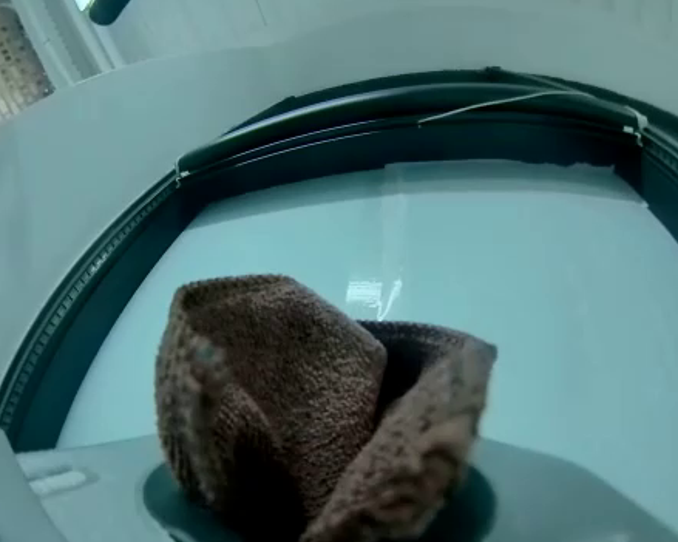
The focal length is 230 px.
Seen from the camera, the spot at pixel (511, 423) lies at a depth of 0.11 m.
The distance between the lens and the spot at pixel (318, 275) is 0.23 m.
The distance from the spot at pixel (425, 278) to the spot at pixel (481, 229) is 0.09 m.
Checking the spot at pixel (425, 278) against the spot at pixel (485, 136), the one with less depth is the spot at pixel (425, 278).
